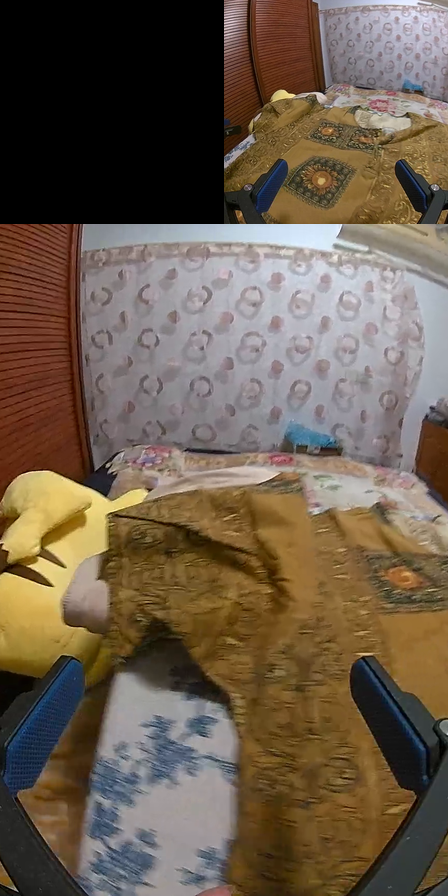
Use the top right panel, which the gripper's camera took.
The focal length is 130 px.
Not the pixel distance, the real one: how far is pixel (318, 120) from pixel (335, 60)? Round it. Somewhere around 80 in.
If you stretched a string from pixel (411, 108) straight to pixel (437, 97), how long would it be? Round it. approx 41 in
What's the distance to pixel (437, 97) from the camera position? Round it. I'd say 60 in.
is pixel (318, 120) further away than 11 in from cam Yes
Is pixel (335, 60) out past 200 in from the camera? No
